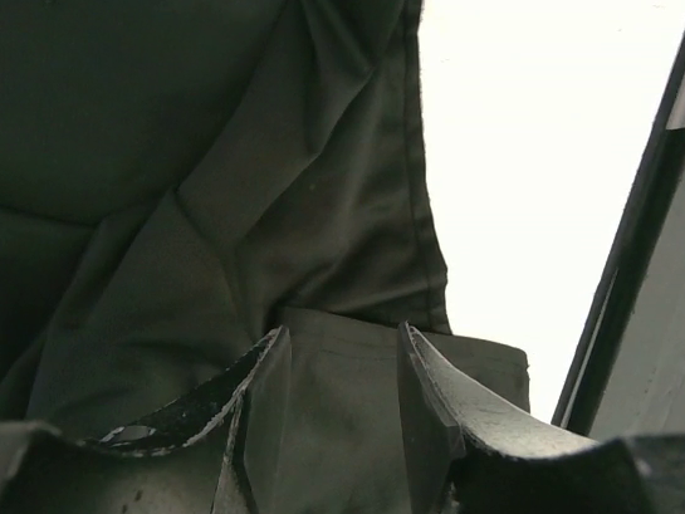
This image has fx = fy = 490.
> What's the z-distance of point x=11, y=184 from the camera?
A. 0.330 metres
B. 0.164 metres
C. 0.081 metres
B. 0.164 metres
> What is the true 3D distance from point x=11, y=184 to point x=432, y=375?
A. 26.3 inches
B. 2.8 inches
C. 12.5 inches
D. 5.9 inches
D. 5.9 inches
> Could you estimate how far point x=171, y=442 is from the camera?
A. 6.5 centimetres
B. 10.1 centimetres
A. 6.5 centimetres
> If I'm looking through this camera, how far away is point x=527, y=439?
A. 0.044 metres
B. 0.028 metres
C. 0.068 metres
C. 0.068 metres
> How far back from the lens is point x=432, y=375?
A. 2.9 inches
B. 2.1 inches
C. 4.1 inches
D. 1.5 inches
C. 4.1 inches
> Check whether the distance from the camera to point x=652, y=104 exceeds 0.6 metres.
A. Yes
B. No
B. No
